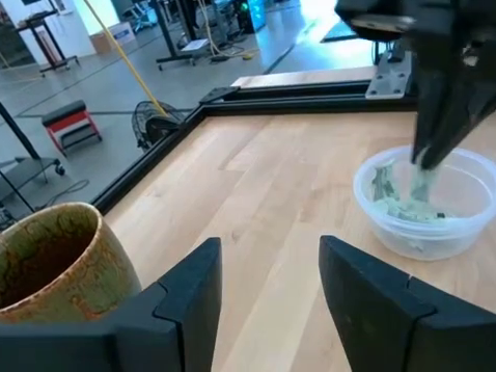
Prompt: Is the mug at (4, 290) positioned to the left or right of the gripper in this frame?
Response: left

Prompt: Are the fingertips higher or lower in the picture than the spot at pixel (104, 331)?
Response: higher

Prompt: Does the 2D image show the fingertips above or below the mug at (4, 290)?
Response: above

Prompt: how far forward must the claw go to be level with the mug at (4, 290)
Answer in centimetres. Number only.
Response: 11.1

